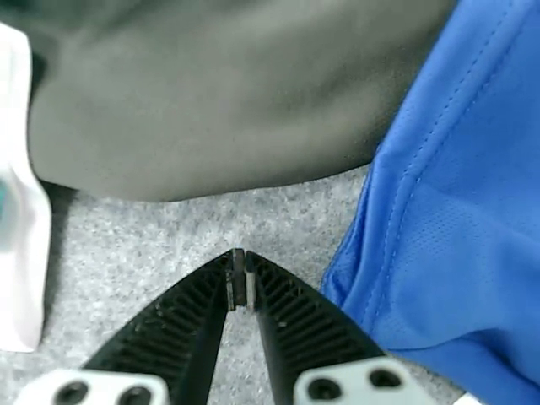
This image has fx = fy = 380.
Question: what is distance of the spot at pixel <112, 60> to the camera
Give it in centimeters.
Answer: 12 cm, roughly.

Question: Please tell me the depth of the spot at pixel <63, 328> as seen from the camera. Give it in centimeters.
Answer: About 14 cm.

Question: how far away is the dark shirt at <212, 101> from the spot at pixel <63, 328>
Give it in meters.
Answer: The distance is about 0.09 m.

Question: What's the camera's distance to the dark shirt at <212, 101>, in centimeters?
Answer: It's about 13 cm away.

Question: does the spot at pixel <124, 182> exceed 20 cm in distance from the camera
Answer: no

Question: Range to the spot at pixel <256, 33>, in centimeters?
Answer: Roughly 12 cm from the viewpoint.

